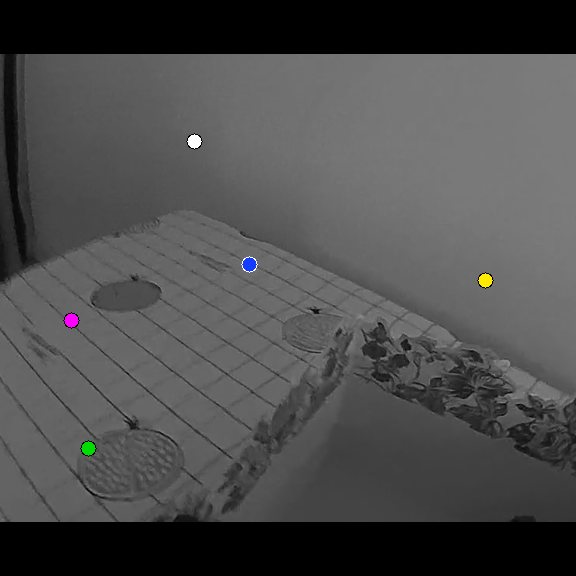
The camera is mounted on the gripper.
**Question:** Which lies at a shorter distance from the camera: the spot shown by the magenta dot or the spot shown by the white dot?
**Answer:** The spot shown by the magenta dot.

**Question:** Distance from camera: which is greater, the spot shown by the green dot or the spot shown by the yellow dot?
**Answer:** The spot shown by the yellow dot.

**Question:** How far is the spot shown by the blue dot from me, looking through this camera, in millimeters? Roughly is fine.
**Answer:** 545 mm.

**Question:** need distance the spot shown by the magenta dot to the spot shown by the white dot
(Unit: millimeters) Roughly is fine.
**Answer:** 393 mm.

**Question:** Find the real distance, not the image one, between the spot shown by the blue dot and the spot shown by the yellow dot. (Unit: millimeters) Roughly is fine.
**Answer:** 260 mm.

